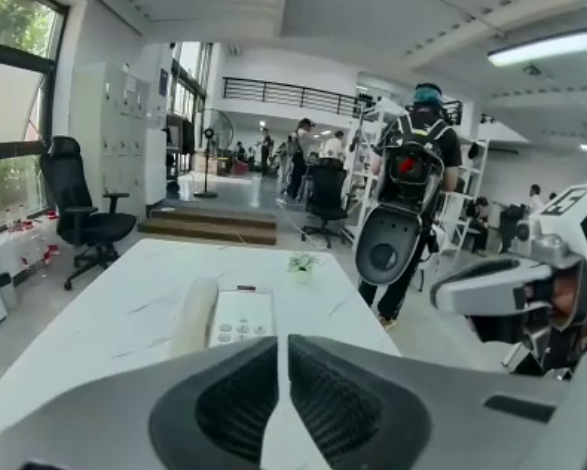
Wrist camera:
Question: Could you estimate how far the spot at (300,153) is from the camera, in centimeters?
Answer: 397.8

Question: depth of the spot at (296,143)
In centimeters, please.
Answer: 393.9

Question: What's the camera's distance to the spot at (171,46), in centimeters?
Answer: 304.4

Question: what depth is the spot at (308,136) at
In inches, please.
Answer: 155.9

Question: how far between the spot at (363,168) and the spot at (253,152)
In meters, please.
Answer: 2.900

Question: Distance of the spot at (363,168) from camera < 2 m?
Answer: No.

